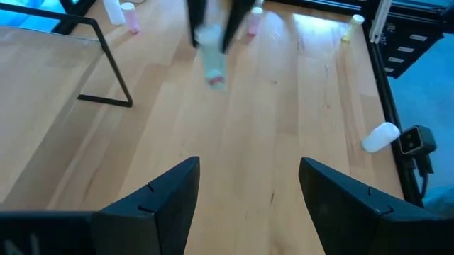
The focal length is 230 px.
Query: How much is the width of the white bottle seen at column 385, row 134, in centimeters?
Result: Roughly 3.5 cm
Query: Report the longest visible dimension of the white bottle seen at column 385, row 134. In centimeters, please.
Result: Roughly 6.6 cm
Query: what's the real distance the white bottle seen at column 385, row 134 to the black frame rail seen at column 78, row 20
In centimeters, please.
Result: Roughly 49.2 cm
